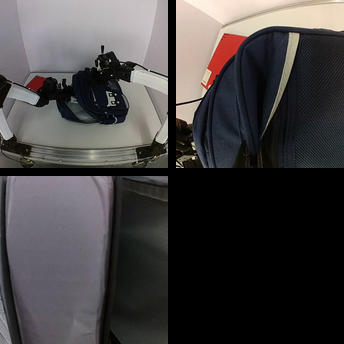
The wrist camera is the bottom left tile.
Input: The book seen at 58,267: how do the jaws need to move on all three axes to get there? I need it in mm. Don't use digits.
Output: Left by five millimetres, then up by fifty-four millimetres, then back by nine millimetres.
